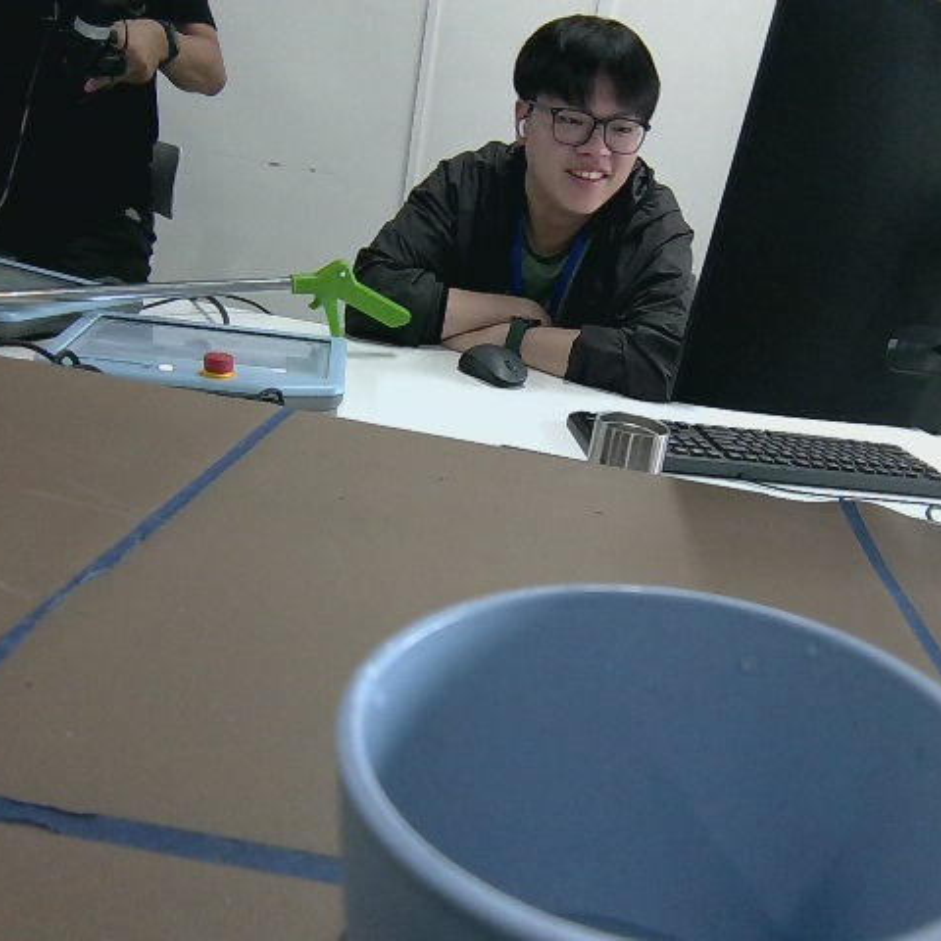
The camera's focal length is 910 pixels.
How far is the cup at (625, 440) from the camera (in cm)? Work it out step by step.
Physical size: about 5.7 cm
Edges: (591, 434), (665, 448)
Apparent size = sqrt((665 - 591)^2 + (448 - 434)^2) = 75 px
Depth = focal length * physical size / apparent size = 910 * 5.7 / 75 = 69.2 cm
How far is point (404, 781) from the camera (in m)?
0.15
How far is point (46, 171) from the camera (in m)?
1.56
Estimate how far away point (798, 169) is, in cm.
65.4
